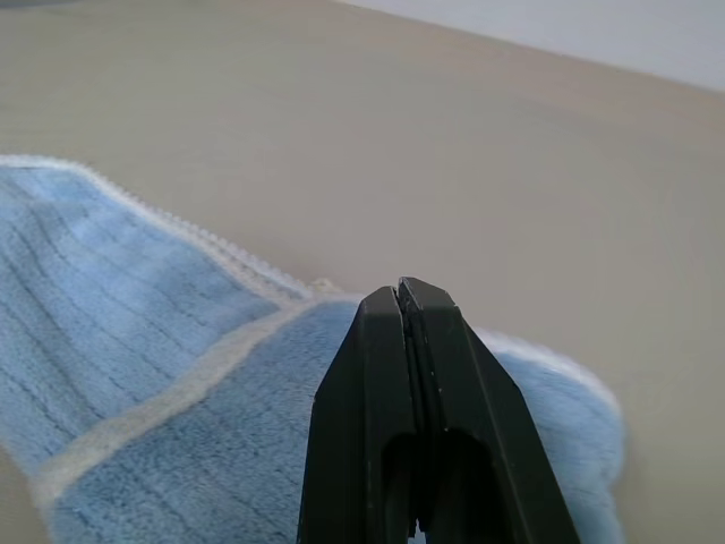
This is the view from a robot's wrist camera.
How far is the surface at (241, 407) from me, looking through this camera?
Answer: 108 mm
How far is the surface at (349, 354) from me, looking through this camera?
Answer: 73 mm
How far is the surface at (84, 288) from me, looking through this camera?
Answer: 163 mm
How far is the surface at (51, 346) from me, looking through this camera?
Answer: 140 mm
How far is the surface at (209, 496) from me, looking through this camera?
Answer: 92 mm
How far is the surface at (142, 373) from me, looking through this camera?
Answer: 128 mm
